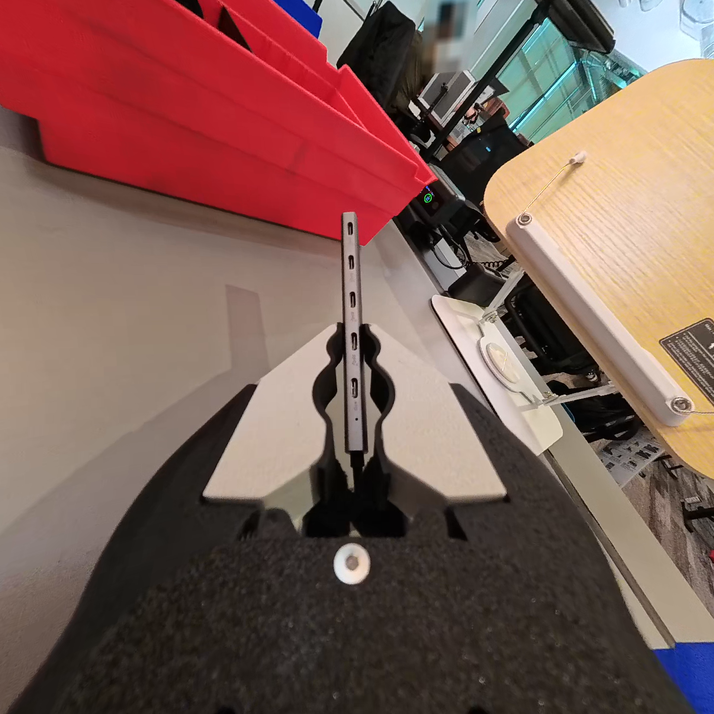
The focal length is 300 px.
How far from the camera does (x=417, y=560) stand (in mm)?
50

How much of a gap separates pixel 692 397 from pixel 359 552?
315 mm

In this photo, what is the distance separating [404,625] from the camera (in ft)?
0.141

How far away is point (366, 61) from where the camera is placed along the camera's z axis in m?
2.284

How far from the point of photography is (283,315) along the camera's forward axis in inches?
8.54

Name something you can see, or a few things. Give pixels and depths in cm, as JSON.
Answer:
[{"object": "slim grey hub", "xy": [351, 309], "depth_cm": 13.8}, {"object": "grey table", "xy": [116, 309], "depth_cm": 14.9}, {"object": "floor", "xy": [653, 494], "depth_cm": 280.4}, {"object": "white bracket", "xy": [498, 367], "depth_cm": 38.0}, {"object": "wooden tabletop", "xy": [618, 193], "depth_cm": 27.5}]

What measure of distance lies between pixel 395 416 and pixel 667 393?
0.254 metres

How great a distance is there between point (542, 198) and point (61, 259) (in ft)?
1.232

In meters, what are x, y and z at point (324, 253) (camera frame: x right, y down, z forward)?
(-0.032, -0.104, 0.299)

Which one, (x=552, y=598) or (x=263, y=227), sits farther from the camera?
(x=263, y=227)

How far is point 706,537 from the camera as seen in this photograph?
3045mm

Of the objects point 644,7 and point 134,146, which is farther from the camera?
point 644,7

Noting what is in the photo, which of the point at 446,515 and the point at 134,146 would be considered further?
the point at 134,146

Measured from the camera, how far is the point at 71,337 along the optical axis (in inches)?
5.14

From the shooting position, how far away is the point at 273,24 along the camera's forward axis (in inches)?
11.85

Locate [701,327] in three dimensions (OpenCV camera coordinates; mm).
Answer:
(274, -23, 238)

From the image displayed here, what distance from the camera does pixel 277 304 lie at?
8.63 inches

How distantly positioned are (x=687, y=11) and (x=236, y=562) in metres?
6.021
